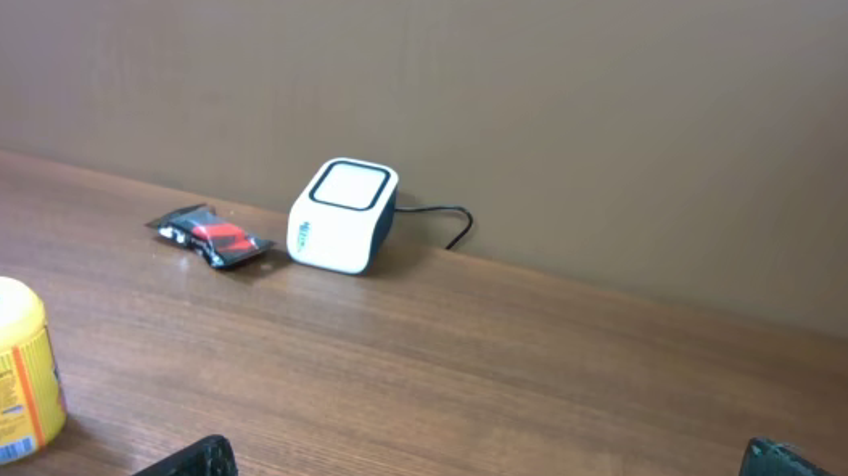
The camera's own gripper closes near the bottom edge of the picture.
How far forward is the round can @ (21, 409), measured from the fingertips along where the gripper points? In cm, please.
Approx. 14.8 centimetres.

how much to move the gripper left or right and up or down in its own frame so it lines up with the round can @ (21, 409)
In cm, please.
The gripper should go 25.1 centimetres left and 11.2 centimetres down.

